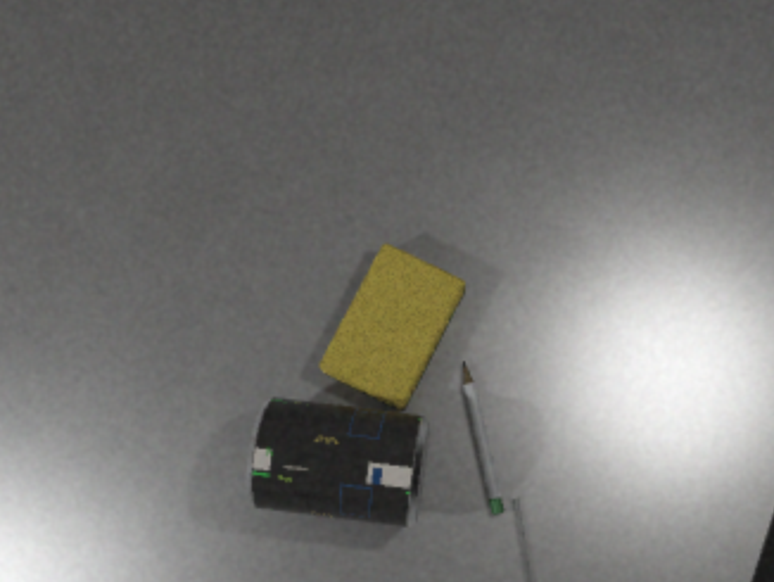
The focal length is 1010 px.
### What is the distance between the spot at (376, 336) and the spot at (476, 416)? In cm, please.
9.0 cm

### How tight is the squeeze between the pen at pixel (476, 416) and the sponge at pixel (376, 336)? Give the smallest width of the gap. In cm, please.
2.1 cm

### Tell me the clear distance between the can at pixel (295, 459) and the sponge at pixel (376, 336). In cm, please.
0.6 cm

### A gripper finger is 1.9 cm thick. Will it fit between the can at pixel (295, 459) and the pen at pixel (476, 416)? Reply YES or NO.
YES

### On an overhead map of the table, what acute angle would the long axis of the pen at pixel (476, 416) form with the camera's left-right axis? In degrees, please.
78°

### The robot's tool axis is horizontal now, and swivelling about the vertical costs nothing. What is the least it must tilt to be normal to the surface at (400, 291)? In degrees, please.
90°

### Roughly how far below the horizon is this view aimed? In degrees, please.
76°

